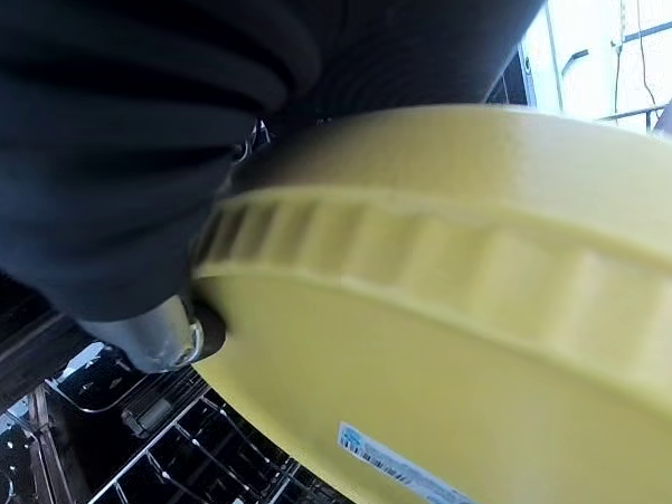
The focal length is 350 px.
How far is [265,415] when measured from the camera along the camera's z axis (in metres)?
0.178

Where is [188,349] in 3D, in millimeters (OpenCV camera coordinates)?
(-46, 31, 108)

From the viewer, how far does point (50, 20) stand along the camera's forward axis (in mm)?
37

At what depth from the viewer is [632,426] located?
0.101 metres

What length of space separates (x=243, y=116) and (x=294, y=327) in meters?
0.085

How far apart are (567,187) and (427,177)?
0.067 ft

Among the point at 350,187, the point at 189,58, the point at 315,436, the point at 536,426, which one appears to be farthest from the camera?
the point at 315,436

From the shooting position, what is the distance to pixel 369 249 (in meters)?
0.064

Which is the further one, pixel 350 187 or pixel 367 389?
pixel 367 389

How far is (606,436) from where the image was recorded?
0.108 metres

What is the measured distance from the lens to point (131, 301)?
7.7 cm

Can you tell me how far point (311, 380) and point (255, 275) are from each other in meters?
0.089

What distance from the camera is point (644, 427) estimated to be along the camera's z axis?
3.91 inches

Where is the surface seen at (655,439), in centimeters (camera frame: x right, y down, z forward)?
(9.2, 5.4, 10.1)

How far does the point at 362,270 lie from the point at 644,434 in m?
0.104

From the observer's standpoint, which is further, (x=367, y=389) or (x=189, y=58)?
(x=367, y=389)

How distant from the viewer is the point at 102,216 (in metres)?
0.055
